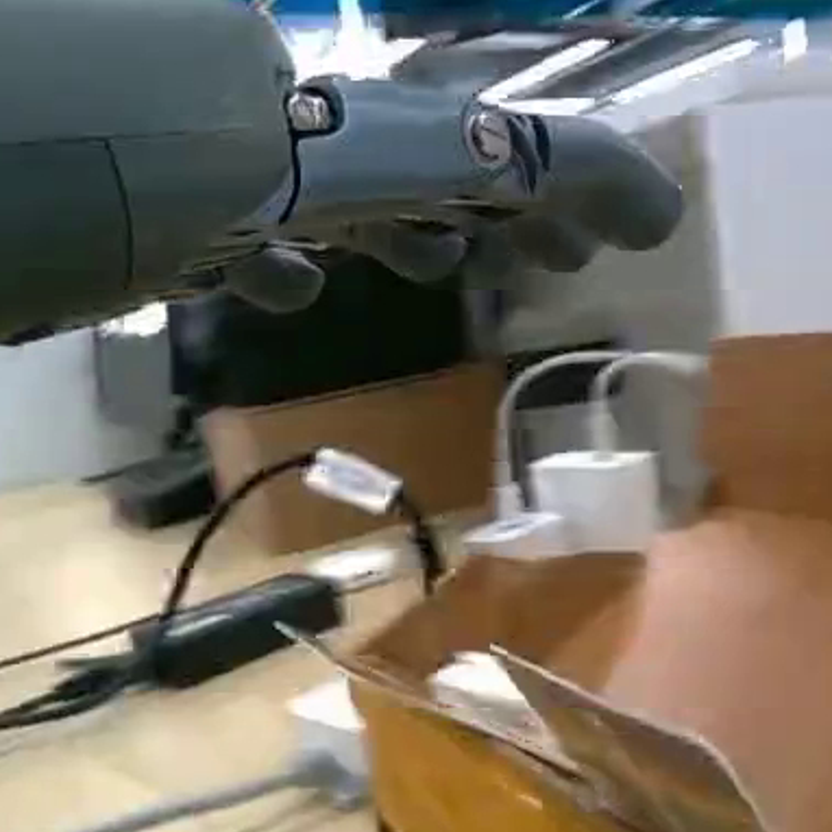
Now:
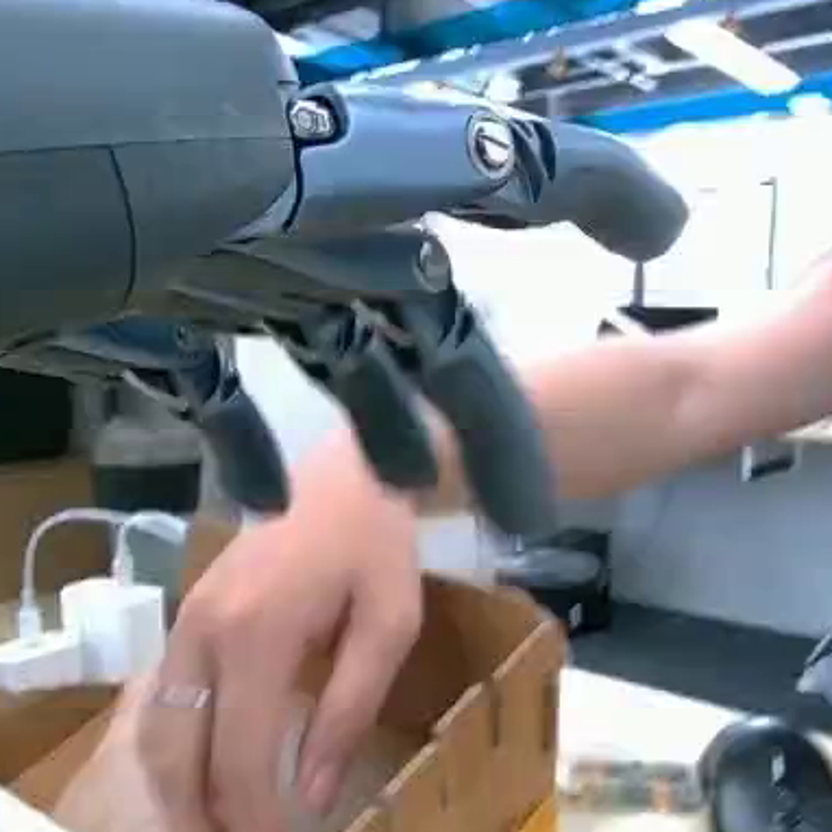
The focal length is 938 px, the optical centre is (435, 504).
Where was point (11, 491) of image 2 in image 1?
[426, 400]
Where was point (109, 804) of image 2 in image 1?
[680, 687]
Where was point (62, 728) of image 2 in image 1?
[582, 606]
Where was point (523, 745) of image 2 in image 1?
out of view
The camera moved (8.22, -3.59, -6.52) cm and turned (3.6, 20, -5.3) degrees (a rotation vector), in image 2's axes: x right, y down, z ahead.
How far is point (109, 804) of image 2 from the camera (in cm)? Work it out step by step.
Match in image 1: (680, 687)
Lens distortion: small
With the camera's turn undone = (680, 687) rotated by (-3.6, -20, 5.3) degrees = (328, 751)
Shift in x = 328 - 109 = 219 px
Pixels from centre = 328 - 435 = -107 px
Depth = (focal length * move right - pixels from centre * move ahead) / shift = (938 * 8.22 - (-107) * (-6.52)) / 219 = (7710.36 - 697.64) / 219 = 7012.72 / 219 = 32.0 cm
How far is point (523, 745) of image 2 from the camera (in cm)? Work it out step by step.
Match in image 1: out of view, so can't triangulate
Depth ≈ 26.8 cm
